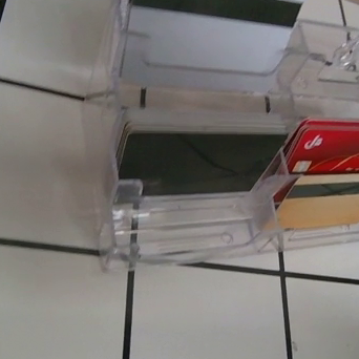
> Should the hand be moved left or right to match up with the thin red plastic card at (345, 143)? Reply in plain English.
With the gripper as reference, the thin red plastic card at (345, 143) sits to the right.
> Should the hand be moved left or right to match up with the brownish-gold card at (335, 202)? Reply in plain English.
With the gripper as reference, the brownish-gold card at (335, 202) sits to the right.
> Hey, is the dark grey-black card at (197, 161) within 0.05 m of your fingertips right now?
no
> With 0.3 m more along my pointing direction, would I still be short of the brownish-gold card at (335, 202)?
no
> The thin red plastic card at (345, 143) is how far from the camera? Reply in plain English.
Judging by eye, the thin red plastic card at (345, 143) is 0.240 m from the camera.
